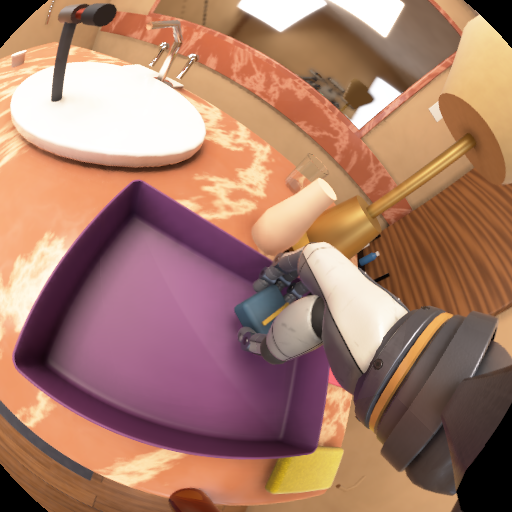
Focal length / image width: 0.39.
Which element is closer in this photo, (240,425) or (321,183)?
(240,425)

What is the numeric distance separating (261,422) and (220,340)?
0.374 ft

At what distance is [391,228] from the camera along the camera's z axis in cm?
117.9

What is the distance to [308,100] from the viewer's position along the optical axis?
2.804ft

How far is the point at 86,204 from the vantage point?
0.171 m

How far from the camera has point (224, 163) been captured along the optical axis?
1.164ft

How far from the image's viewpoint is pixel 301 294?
0.202 meters

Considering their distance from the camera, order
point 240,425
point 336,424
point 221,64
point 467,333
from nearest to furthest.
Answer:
point 467,333 → point 240,425 → point 336,424 → point 221,64

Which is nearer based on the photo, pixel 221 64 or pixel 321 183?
pixel 321 183

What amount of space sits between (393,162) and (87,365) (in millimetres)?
1470

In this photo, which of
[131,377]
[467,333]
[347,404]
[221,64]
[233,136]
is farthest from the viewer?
[221,64]

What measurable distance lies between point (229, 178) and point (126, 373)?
0.332 metres

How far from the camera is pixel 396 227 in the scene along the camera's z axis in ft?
3.732

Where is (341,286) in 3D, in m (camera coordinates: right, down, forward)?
(0.040, 0.014, 0.087)

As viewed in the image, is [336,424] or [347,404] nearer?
[336,424]

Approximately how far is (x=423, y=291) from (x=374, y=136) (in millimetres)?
906

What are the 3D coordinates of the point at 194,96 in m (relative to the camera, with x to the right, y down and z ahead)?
(-0.186, -0.481, 0.444)

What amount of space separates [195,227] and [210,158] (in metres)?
0.209

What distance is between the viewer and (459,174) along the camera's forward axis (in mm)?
743

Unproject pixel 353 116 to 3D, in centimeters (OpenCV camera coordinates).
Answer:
(55.4, -79.3, 83.9)

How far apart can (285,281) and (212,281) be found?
0.085 meters

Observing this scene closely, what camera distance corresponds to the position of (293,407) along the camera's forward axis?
0.637ft

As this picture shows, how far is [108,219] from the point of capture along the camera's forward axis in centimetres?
14.8
